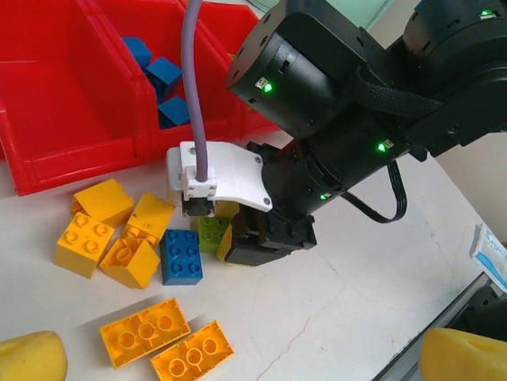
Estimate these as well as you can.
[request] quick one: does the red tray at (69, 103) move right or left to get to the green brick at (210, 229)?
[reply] right
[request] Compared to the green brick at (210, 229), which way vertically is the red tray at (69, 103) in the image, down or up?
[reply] up
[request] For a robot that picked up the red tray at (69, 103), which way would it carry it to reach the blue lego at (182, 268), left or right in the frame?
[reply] right
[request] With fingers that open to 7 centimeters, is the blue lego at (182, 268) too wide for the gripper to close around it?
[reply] No
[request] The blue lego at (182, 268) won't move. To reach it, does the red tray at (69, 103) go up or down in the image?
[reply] down
